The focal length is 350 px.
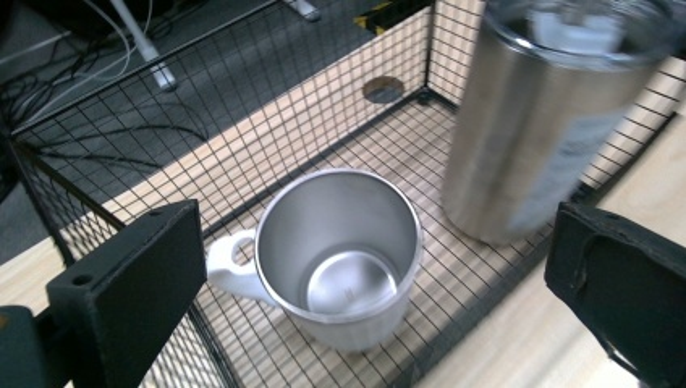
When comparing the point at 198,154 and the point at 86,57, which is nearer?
the point at 198,154

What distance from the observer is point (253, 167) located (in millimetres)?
362

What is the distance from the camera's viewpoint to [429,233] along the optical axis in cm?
29.6

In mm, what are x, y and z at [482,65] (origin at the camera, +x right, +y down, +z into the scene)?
(71, -65, 177)

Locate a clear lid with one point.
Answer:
(580,33)

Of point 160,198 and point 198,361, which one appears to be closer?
point 198,361

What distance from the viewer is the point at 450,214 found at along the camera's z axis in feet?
0.922

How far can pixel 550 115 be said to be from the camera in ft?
0.544

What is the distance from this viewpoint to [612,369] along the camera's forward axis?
22.8 cm

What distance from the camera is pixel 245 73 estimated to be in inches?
58.37

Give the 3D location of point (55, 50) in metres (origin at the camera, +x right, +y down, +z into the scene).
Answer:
(-1.387, -0.693, 1.682)

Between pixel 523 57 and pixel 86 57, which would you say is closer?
pixel 523 57

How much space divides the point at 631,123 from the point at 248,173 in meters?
0.380

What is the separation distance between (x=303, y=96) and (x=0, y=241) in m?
1.327

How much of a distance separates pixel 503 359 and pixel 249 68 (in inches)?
59.24

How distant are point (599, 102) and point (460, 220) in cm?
13.4

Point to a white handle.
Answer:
(238,280)

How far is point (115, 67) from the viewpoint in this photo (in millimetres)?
1604

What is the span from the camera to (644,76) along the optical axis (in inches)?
5.81
